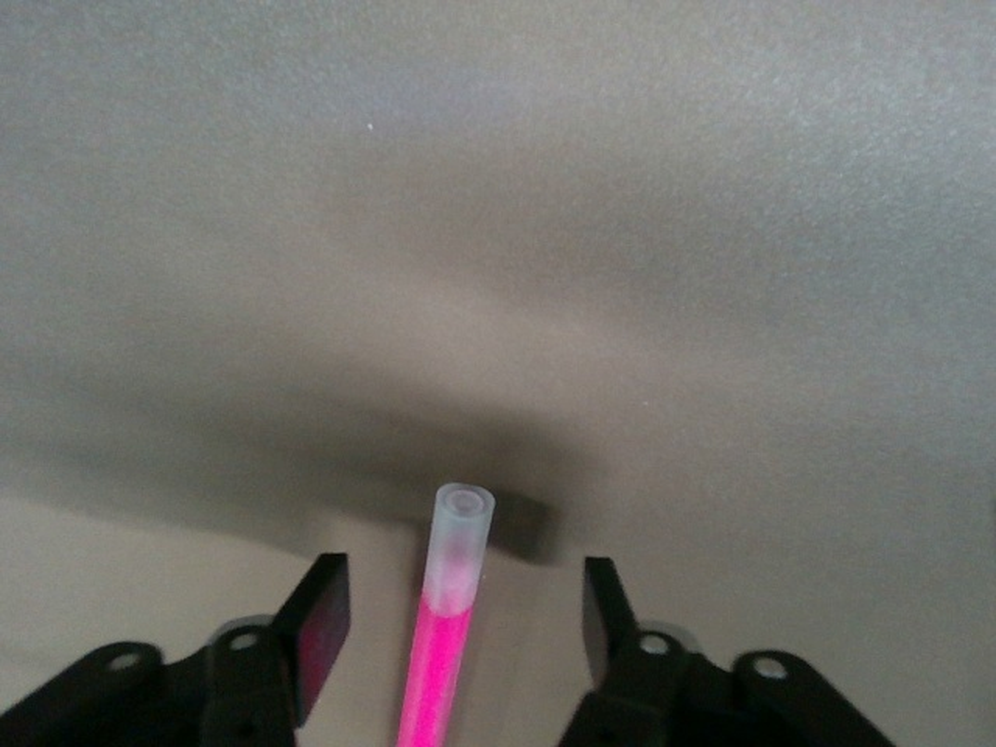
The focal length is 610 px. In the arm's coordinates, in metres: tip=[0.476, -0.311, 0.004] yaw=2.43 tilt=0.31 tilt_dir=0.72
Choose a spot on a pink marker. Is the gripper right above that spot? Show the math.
Pink marker: at (464, 506)
Going straight down, the gripper lands at: (465, 603)
Gap right in the picture: about 0.001 m
Gap up in the picture: about 0.030 m
Picture right, in the arm's axes = (cos(yaw), sin(yaw)) = (cos(2.43), sin(2.43)) = (-0.757, 0.653)
Picture up, in the arm's axes = (-sin(yaw), cos(yaw)) = (-0.653, -0.757)
Move = gap right * picture right + gap up * picture up = 0.001 * (-0.757, 0.653) + 0.030 * (-0.653, -0.757) = (-0.020, -0.022) m
New position = tip + move = (0.476, -0.311) + (-0.020, -0.022) = (0.456, -0.333) m
Length of the move = sqrt((-0.020)^2 + (-0.022)^2) = 0.030 m
Lined up (within 0.02 m)? 0.030 >= 0.02, so no
